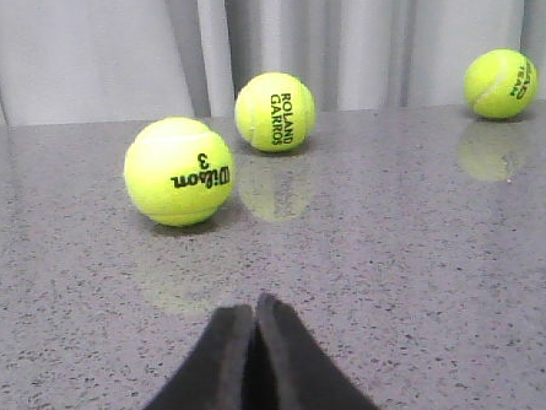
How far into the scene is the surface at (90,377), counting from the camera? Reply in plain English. 25.0 cm from the camera.
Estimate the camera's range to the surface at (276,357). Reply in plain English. Around 9.5 cm.
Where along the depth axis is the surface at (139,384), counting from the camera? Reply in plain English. Maybe 24.5 cm.
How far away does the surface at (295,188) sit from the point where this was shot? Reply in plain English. It's 44.3 cm away.
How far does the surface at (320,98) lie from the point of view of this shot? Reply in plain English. Around 67.1 cm.
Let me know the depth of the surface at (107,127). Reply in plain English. Its depth is about 62.3 cm.
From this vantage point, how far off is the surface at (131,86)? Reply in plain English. Its depth is about 63.1 cm.
